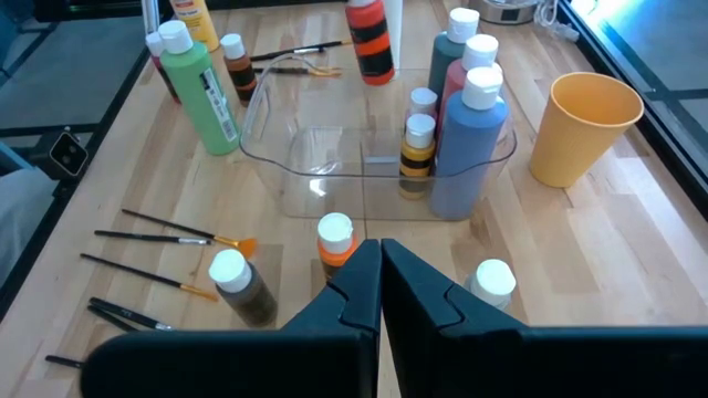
Operator: If the gripper were lined up over the smooth white cap at (x=462, y=21) but meant to reach the green paint bottle at (x=185, y=59), which way should it shift in the image, right or left? Format: JSON
Robot: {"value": "left"}
Operator: If the box drawn around the smooth white cap at (x=462, y=21) is expanded until it covers the green paint bottle at (x=185, y=59) too, which vertical edge of the box stays where it was, the right or left one? Format: JSON
Robot: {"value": "right"}
Operator: If you scatter-plot the objects' pixel coordinates on matplotlib's default y-up axes without inverting them, which of the green paint bottle at (x=185, y=59) or the small yellow-banded bottle at (x=418, y=143) is plotted lower? Format: JSON
Robot: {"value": "the green paint bottle"}
